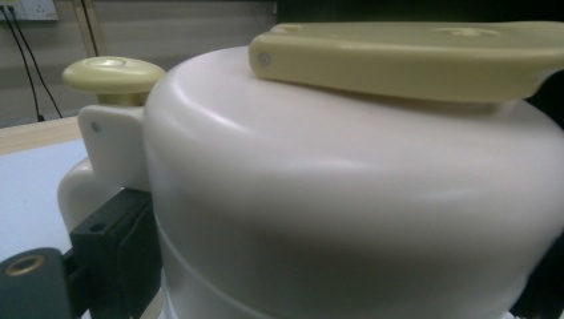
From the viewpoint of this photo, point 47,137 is 29 cm away.
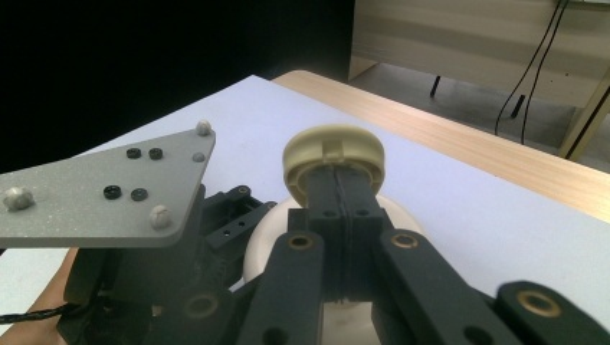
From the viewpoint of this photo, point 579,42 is 102 cm away.
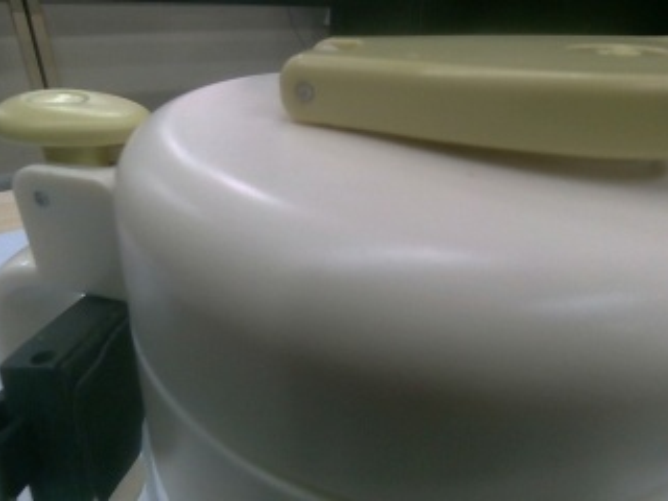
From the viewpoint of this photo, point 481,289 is 4 cm away.
